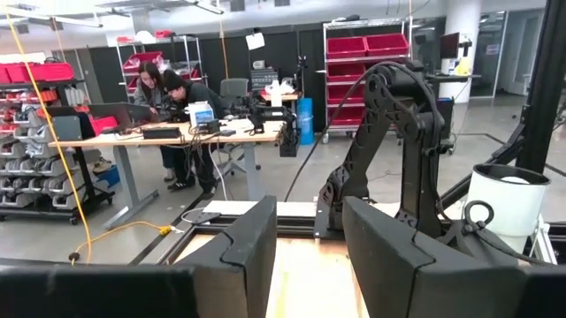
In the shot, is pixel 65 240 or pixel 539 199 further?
pixel 65 240

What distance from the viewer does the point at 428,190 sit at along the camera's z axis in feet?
1.376

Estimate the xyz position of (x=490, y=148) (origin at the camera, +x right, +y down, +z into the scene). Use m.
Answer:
(2.624, -0.163, 3.630)

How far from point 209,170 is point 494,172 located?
7.570 ft

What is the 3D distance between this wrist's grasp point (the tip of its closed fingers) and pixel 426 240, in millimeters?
48

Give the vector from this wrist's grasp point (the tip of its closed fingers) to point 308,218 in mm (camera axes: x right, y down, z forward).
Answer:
(48, 128, 627)

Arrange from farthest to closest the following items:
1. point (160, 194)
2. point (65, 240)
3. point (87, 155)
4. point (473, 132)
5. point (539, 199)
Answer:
point (473, 132) > point (160, 194) > point (87, 155) > point (65, 240) > point (539, 199)

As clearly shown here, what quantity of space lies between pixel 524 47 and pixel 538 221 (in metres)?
6.103

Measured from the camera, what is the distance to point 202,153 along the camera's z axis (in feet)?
7.786

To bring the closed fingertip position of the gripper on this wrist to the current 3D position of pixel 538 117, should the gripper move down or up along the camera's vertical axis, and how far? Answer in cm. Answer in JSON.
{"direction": "up", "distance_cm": 9.8}

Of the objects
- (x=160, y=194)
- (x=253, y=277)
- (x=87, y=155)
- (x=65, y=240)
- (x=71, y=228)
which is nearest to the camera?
(x=253, y=277)

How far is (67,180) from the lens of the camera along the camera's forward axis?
2470 millimetres

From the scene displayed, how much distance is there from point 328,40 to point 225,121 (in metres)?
2.240

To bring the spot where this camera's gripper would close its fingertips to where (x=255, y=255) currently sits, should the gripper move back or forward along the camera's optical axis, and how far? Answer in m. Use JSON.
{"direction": "back", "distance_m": 0.041}

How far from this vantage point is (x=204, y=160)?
8.045 ft

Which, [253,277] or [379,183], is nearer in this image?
[253,277]

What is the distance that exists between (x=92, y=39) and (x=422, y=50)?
5210 millimetres

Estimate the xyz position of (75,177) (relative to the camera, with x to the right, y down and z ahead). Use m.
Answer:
(-1.875, 0.140, 2.534)

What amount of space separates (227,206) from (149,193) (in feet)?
8.243

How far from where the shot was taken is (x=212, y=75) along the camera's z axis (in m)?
4.168

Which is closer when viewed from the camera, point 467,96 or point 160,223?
point 160,223

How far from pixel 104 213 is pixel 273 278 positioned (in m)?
2.731

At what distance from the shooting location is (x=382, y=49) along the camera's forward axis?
3.644 meters

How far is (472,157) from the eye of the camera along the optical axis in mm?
3375

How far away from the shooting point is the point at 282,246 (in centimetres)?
65.2

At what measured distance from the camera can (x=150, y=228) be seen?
2384mm

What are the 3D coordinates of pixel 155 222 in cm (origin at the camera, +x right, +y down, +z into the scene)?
(-113.1, 52.8, 247.8)
